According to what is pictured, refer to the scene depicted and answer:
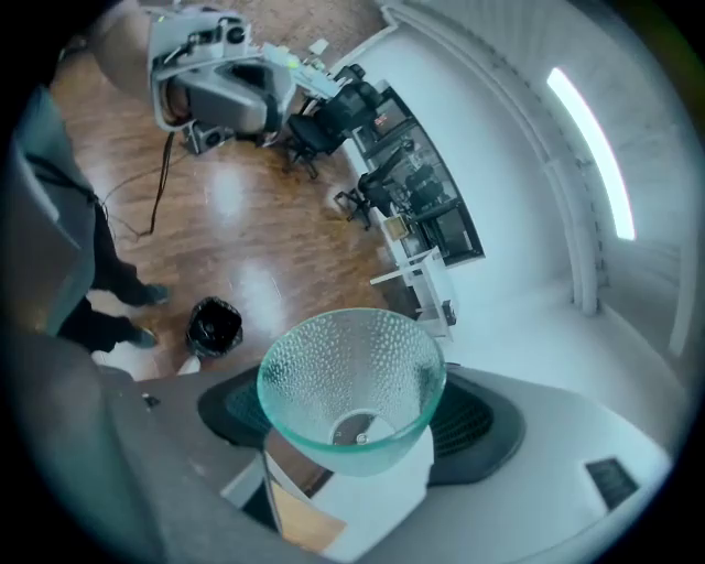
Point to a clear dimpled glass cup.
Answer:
(350, 379)

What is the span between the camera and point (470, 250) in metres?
2.29

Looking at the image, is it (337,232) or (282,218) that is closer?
(282,218)

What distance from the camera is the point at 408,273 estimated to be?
9.138ft

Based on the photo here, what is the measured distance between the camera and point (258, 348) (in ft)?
3.13

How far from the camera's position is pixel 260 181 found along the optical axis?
4.203 ft

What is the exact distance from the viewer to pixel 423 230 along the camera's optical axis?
8.875 feet

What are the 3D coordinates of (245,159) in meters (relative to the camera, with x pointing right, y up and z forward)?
(-1.027, 1.134, 1.196)

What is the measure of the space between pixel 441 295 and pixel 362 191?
146.6 cm

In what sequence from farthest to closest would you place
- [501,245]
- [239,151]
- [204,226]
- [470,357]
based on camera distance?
[501,245] > [470,357] > [239,151] > [204,226]

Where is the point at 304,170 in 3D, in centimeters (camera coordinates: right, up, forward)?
(-58.9, 130.2, 173.1)

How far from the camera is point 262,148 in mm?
1359

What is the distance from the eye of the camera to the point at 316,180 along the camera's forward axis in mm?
1844

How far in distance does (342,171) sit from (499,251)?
260.0 cm

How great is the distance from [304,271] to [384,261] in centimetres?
137.3

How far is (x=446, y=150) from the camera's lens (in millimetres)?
1848

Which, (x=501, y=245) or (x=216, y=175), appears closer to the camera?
(x=216, y=175)

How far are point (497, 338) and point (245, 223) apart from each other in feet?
8.86
